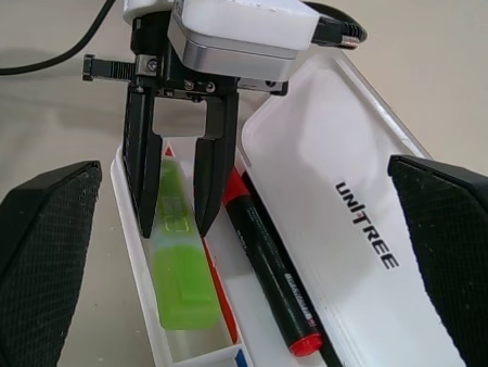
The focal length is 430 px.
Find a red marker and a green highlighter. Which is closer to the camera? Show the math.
Red marker: pixel (295, 318), depth ≈ 21.0 cm
Green highlighter: pixel (181, 277), depth ≈ 18.1 cm
Comparison: 18.1 < 21.0
Closer: green highlighter
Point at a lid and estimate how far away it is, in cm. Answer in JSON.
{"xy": [321, 142], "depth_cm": 25.3}
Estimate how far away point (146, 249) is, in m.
0.194
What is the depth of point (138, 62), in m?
0.190
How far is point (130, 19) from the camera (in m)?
0.194
